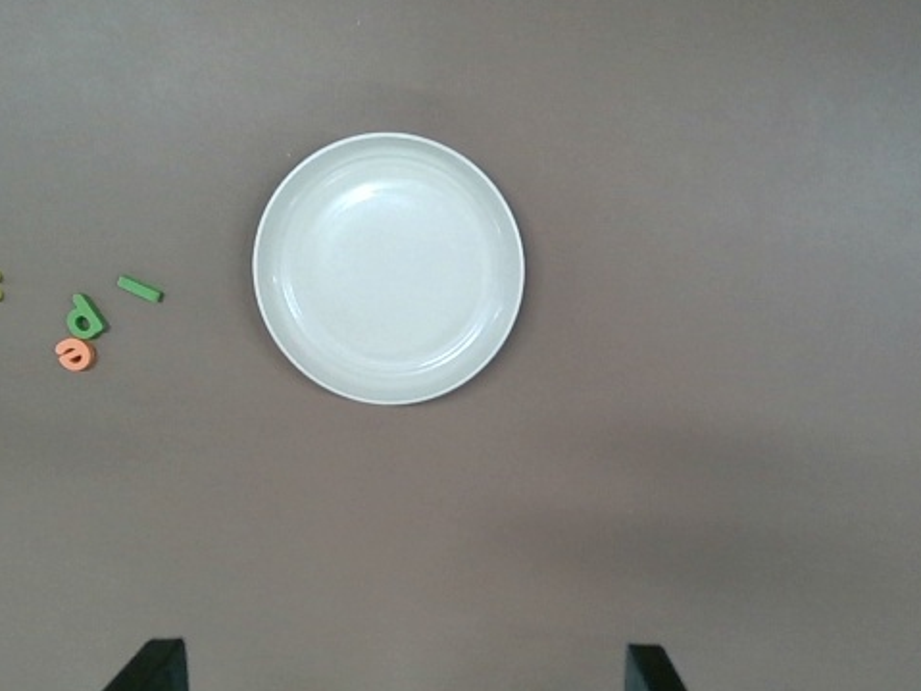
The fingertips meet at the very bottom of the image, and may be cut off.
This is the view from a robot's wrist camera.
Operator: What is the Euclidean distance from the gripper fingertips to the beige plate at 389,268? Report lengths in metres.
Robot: 0.434m
